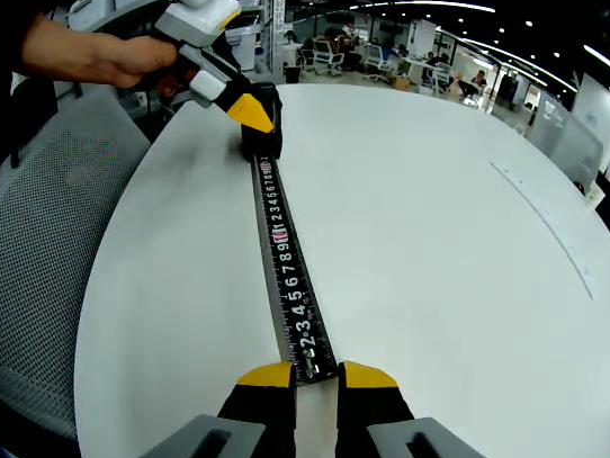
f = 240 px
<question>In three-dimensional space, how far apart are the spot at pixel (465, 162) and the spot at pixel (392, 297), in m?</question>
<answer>Straight line: 0.294 m.</answer>
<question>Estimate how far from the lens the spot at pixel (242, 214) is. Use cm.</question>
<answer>The spot at pixel (242, 214) sits about 20.2 cm away.</answer>
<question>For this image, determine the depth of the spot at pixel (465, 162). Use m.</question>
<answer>Estimated at 0.307 m.</answer>
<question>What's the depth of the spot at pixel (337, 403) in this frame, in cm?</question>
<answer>Roughly 10.3 cm.</answer>
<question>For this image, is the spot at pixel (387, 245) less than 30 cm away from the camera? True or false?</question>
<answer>true</answer>
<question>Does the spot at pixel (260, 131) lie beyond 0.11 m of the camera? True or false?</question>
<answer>true</answer>
